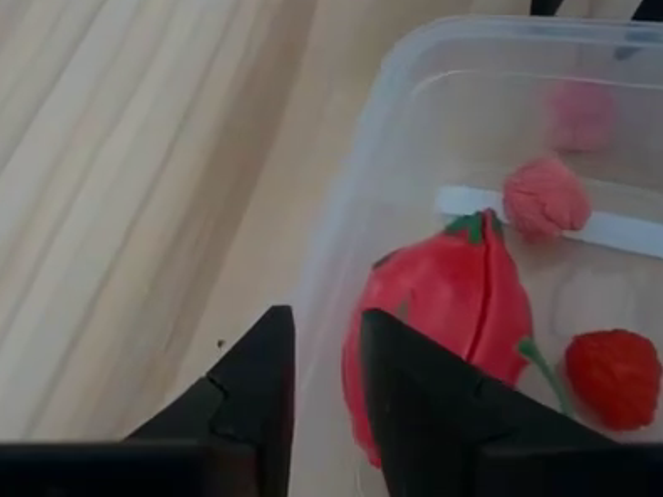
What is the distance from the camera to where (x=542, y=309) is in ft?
0.626

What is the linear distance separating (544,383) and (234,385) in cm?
13.6

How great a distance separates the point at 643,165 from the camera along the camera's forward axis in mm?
208

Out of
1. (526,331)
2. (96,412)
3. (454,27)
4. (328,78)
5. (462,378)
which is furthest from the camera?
(328,78)

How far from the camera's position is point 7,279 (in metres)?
0.241

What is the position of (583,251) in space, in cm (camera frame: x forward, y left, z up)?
(19.8, -8.7, -0.1)

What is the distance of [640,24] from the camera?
169 mm

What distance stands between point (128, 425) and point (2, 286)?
10.0 centimetres

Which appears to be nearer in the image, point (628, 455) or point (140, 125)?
point (628, 455)

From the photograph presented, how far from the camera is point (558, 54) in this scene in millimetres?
179

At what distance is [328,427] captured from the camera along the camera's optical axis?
0.616ft

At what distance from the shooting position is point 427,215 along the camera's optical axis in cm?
21.5

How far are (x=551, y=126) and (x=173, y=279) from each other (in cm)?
16.0

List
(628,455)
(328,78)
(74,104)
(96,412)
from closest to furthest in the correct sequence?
(628,455) → (96,412) → (328,78) → (74,104)

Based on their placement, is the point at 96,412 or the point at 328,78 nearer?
the point at 96,412

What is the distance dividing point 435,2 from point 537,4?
2.79 inches

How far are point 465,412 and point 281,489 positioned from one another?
3.0 cm

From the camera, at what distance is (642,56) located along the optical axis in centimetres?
17.3

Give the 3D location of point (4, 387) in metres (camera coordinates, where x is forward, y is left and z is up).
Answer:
(0.217, 0.139, -0.059)

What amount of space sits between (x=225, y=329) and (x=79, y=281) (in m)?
0.076

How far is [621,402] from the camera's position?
0.516 feet

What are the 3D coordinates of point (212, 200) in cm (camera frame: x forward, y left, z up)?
(23.9, 5.4, 2.1)

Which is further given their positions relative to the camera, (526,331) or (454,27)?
(454,27)
